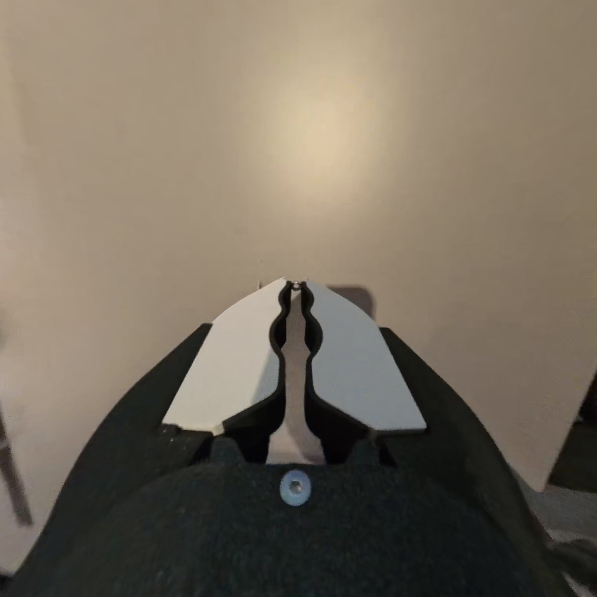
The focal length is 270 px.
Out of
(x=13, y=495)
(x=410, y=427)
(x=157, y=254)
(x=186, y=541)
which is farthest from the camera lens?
(x=13, y=495)

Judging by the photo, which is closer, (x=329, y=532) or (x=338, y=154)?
(x=329, y=532)

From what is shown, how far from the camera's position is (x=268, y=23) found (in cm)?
18.3

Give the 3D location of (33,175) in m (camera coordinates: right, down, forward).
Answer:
(-0.225, -0.104, 0.229)

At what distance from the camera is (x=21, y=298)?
263mm

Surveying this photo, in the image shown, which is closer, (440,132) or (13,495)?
(440,132)

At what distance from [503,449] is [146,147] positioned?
15.91 inches

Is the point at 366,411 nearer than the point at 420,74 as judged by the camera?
Yes

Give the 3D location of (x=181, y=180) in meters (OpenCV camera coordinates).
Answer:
(-0.094, -0.095, 0.216)

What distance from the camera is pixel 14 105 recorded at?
0.22 m

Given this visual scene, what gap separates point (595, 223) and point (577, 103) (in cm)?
8.0

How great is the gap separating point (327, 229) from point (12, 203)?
277 mm

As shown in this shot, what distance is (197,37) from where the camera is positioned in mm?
190

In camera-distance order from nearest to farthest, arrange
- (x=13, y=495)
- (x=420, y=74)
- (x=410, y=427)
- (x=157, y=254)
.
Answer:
1. (x=410, y=427)
2. (x=420, y=74)
3. (x=157, y=254)
4. (x=13, y=495)

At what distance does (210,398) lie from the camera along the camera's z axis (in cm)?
6.9

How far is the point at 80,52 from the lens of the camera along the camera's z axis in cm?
20.1

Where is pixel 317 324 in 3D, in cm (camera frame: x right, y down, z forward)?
(0.7, 0.9, 9.7)

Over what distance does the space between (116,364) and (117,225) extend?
0.457ft

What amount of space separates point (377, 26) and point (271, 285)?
190 mm

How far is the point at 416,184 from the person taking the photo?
19.8cm

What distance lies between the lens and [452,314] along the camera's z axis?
21.9 centimetres

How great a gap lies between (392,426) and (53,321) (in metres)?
0.33

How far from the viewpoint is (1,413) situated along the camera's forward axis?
307 mm
